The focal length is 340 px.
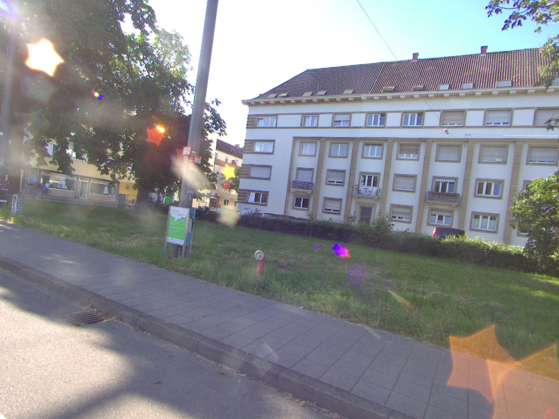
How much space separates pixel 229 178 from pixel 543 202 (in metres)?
57.7

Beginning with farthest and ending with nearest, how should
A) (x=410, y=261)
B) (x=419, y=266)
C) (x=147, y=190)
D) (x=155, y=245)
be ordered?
(x=147, y=190) → (x=410, y=261) → (x=419, y=266) → (x=155, y=245)

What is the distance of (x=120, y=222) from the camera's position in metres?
15.8

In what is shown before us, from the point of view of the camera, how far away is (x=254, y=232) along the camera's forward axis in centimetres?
2135

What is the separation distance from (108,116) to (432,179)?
30035 mm

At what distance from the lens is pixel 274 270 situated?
307 inches

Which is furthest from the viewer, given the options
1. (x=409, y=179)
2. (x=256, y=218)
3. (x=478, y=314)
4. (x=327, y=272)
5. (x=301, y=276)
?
(x=409, y=179)

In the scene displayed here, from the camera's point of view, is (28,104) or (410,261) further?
(28,104)

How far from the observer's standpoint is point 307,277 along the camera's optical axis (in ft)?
26.3

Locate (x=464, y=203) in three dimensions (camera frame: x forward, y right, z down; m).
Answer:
(33.15, 17.42, -0.55)

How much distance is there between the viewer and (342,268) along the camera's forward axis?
10.1 m

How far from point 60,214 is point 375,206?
97.3 feet

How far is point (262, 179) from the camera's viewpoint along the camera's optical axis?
43178 millimetres

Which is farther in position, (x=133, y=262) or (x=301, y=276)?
(x=301, y=276)

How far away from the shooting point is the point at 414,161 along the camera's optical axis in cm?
3582

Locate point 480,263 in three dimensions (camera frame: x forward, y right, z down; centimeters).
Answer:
(1833, 1053, 273)

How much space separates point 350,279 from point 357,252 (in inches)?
327

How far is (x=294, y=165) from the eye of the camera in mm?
41942

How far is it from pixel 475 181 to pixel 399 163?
23.4ft

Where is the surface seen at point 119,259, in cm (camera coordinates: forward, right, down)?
(724, -343, 104)

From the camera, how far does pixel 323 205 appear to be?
3990 centimetres

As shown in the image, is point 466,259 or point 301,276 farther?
point 466,259

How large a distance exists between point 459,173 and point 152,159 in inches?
1111
